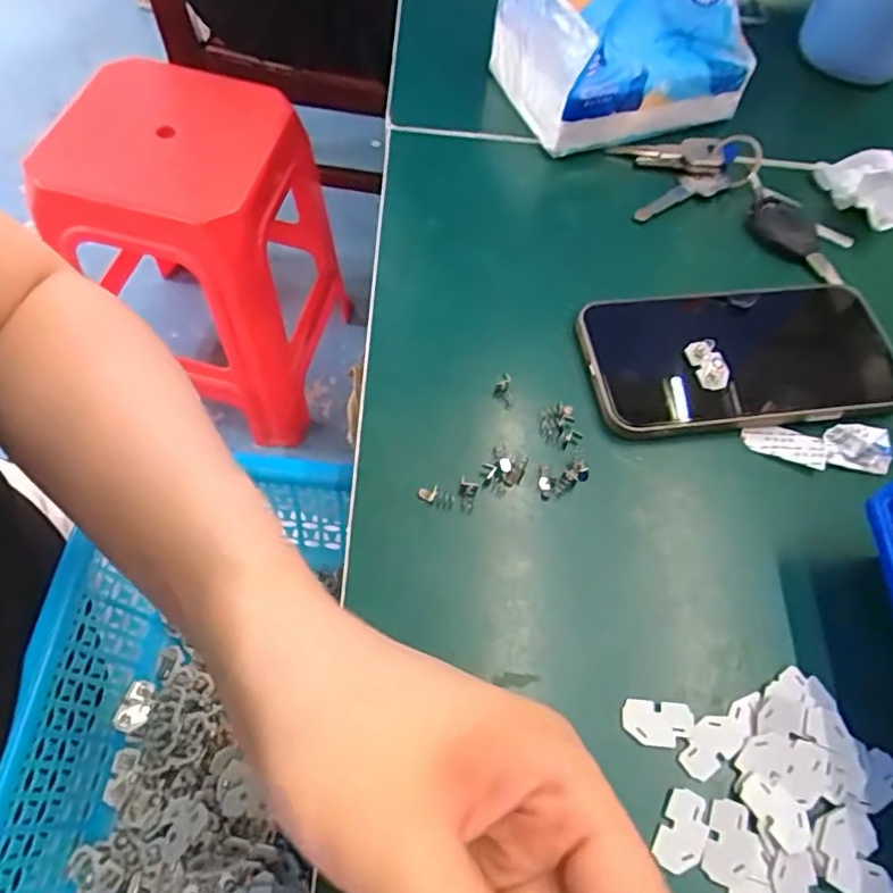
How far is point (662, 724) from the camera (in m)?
0.241
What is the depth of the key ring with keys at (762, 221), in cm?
37.9
